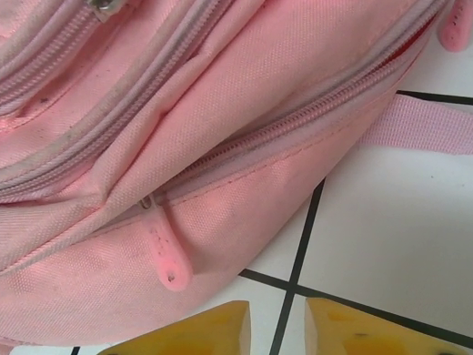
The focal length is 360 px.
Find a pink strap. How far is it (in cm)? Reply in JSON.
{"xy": [414, 123], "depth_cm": 16.1}
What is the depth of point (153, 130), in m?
0.107
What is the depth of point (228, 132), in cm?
11.0
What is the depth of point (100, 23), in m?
0.107
